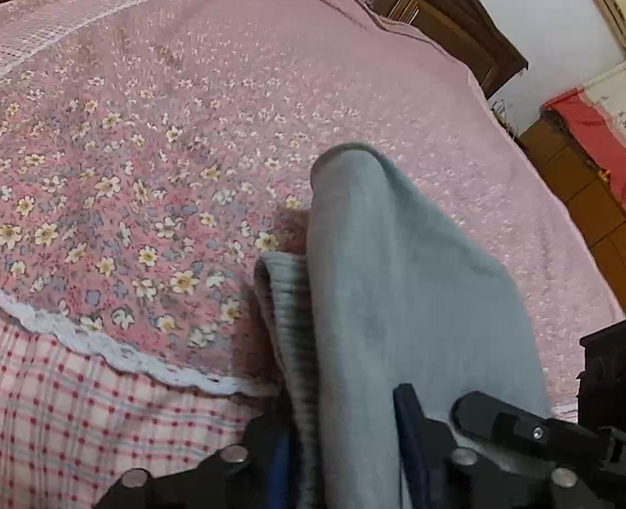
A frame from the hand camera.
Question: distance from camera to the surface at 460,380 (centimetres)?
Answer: 16.0 centimetres

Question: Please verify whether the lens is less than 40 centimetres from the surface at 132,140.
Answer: Yes

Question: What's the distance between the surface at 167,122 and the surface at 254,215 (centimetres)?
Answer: 10.0 centimetres

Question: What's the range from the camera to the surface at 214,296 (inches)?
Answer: 5.9 inches

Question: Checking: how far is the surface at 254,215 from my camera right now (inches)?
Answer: 7.8 inches

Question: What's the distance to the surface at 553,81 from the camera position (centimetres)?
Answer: 200.4 centimetres

